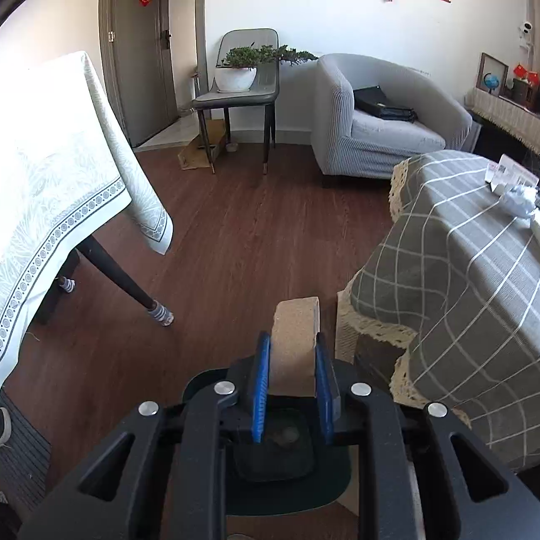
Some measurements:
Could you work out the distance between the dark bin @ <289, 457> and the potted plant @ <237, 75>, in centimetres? 150.8 centimetres
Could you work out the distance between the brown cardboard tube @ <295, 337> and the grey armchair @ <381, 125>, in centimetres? 109.8 centimetres
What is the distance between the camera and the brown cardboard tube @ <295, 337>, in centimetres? 11.7 centimetres
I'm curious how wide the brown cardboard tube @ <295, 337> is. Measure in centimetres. 2.0 centimetres
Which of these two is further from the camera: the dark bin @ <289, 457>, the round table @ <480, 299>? the dark bin
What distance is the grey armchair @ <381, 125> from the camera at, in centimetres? 90.2 centimetres
